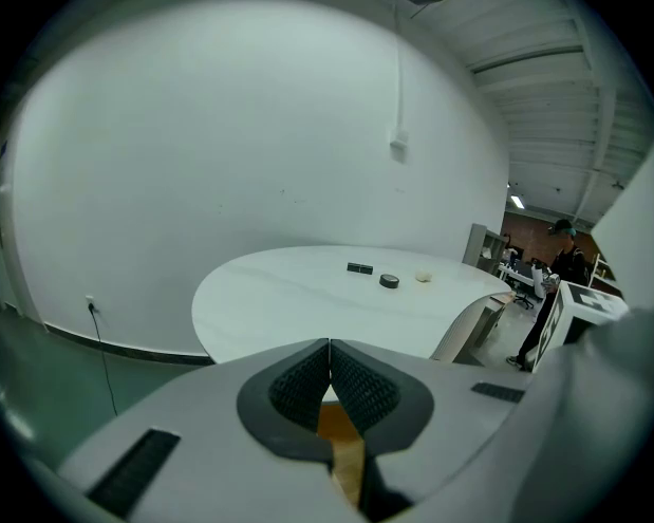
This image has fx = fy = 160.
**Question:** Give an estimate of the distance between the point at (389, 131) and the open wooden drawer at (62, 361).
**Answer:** I can't tell, because I don't see any open wooden drawer.

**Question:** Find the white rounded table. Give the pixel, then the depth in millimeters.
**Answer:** (299, 302), 289 millimeters

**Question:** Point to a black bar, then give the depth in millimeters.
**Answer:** (359, 268), 460 millimeters

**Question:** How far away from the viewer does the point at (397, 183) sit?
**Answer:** 757 millimeters

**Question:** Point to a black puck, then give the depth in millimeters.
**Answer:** (389, 280), 389 millimeters

